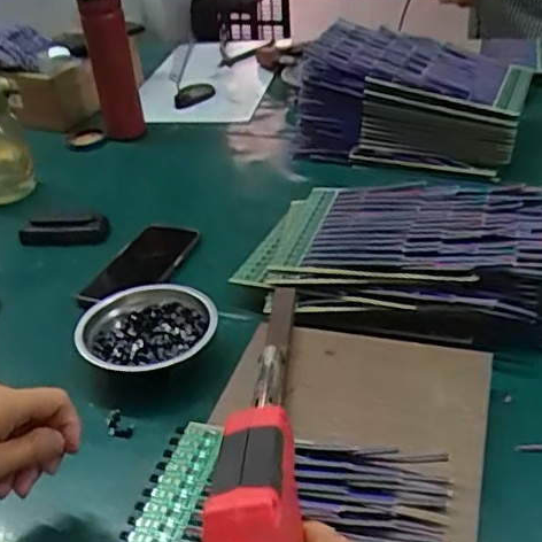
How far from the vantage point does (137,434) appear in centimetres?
55.2

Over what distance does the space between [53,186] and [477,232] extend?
2.052ft

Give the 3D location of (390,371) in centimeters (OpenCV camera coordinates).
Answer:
(9.6, 8.0, 53.5)

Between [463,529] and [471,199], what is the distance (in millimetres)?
361

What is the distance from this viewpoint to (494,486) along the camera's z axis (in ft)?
1.62

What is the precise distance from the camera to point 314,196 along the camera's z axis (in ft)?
2.52

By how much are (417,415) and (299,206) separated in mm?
338

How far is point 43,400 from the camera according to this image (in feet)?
1.46

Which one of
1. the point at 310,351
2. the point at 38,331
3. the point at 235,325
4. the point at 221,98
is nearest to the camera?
the point at 310,351

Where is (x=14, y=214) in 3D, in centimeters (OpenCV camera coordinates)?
(-36.1, -8.0, 93.5)

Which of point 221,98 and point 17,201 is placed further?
point 221,98

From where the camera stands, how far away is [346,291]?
2.076ft

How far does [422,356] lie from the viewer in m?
0.56

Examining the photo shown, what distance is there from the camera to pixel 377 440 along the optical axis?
0.48 m

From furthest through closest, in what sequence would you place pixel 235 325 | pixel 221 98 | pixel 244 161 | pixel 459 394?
pixel 221 98, pixel 244 161, pixel 235 325, pixel 459 394

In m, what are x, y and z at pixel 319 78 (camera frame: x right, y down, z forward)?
(0.066, -0.259, 0.909)

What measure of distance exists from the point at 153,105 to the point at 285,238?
57.1 cm

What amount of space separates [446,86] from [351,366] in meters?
0.47

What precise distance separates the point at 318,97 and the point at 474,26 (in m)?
0.99

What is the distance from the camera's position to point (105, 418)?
56.7cm

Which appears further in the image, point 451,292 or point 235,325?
point 235,325

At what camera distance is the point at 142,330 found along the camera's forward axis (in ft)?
2.11

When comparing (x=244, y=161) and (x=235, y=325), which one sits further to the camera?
(x=244, y=161)
